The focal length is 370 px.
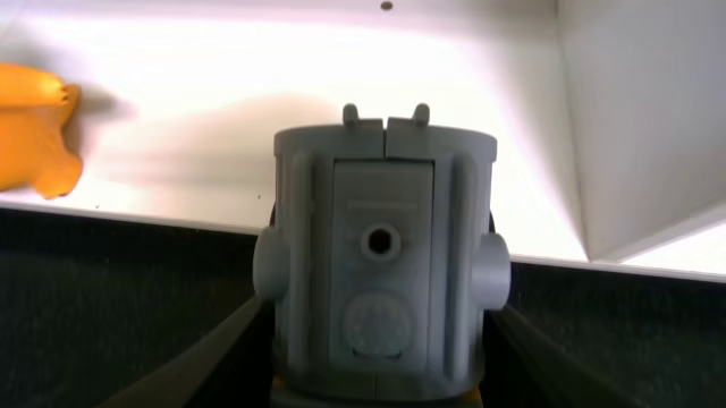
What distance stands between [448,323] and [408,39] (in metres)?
0.203

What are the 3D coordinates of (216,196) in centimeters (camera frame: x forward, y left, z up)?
(19.2, 7.3, 0.4)

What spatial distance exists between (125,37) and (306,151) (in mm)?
247

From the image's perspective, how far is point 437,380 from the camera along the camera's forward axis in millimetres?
67

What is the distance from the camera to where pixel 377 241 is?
67mm

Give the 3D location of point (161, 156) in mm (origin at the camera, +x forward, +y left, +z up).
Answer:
(203, 108, 26)

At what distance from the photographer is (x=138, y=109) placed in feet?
0.713

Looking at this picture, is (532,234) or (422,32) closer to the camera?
(532,234)

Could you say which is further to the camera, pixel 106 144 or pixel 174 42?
pixel 174 42

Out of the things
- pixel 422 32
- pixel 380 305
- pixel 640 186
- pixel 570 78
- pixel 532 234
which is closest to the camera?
pixel 380 305

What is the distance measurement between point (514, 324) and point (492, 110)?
159 millimetres

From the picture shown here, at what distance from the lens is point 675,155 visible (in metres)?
0.125

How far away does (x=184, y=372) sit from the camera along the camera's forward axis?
2.25 inches

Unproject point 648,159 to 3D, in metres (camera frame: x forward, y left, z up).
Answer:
(0.137, -0.111, 0.017)

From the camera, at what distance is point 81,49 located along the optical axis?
0.240 m

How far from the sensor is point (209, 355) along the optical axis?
2.43 inches

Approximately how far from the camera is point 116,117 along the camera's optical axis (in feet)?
0.710

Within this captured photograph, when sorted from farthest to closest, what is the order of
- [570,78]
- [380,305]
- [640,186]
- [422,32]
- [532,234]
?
[422,32] > [570,78] > [532,234] > [640,186] > [380,305]

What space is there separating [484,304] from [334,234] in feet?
0.106

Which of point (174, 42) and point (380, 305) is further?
point (174, 42)

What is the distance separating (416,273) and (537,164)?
0.152 m

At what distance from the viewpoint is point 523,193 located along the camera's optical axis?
18.4cm
